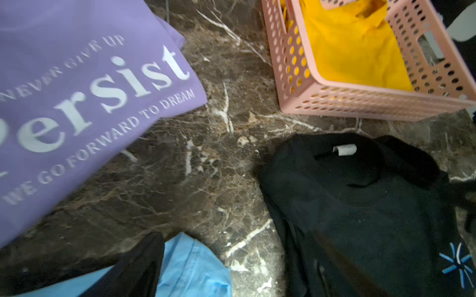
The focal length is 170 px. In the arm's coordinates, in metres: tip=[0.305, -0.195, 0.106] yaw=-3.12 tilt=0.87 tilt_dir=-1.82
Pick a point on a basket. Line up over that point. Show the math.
Basket: at (384, 100)
Where the gripper would land: (208, 225)
Error right in the picture ≈ 0.228 m
Error up in the picture ≈ 0.148 m
Picture right, in the arm's axes = (cos(yaw), sin(yaw)) = (cos(-3.12), sin(-3.12)) = (-1.000, -0.022)
Picture up, in the arm's axes = (-sin(yaw), cos(yaw)) = (0.022, -1.000)
Move = error right × picture right + error up × picture up = 0.228 × (-1.000, -0.022) + 0.148 × (0.022, -1.000) = (-0.225, -0.153) m
Goal = tip + move = (0.305, -0.195) + (-0.225, -0.153) = (0.080, -0.348) m
Distance to move = √((-0.225)² + (-0.153)²) = 0.272 m
Lined up before moving (within 0.02 m)? 0.272 ≥ 0.02, so no
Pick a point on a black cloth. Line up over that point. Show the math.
Black cloth: at (362, 210)
Where the gripper would land: (208, 225)
Error right in the picture ≈ 0.207 m
Error up in the picture ≈ 0.013 m
Picture right, in the arm's axes = (cos(yaw), sin(yaw)) = (cos(-3.12), sin(-3.12)) = (-1.000, -0.022)
Picture up, in the arm's axes = (-sin(yaw), cos(yaw)) = (0.022, -1.000)
Move = error right × picture right + error up × picture up = 0.207 × (-1.000, -0.022) + 0.013 × (0.022, -1.000) = (-0.207, -0.018) m
Goal = tip + move = (0.305, -0.195) + (-0.207, -0.018) = (0.098, -0.213) m
Distance to move = √((-0.207)² + (-0.018)²) = 0.208 m
Lined up before moving (within 0.02 m)? 0.208 ≥ 0.02, so no
